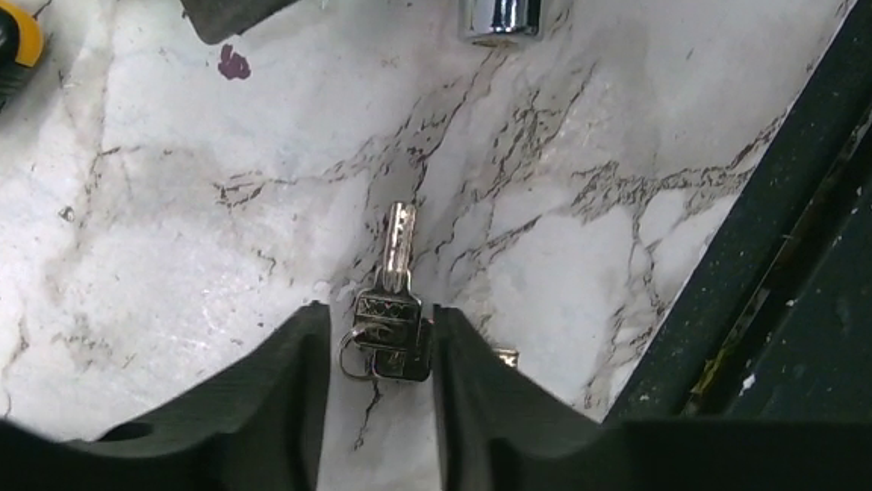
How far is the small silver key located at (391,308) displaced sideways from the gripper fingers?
From here, 0.2 centimetres to the right.

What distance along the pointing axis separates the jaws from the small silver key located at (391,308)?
Approximately 1.0 centimetres.

